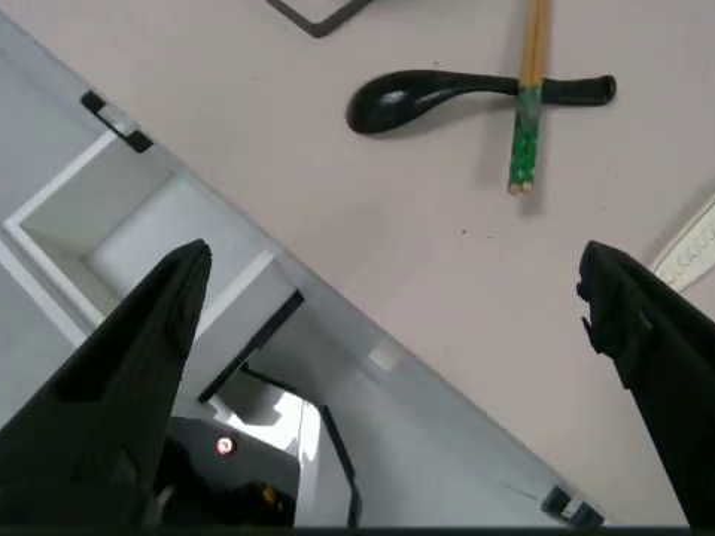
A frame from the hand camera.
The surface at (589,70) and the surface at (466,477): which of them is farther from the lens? the surface at (466,477)
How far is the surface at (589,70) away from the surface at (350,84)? 16.4cm
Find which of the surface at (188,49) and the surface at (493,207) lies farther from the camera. the surface at (188,49)
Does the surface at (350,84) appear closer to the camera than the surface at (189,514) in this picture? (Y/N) Y
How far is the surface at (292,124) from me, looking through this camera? 32.9cm
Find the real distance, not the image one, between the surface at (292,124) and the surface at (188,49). 11.0cm
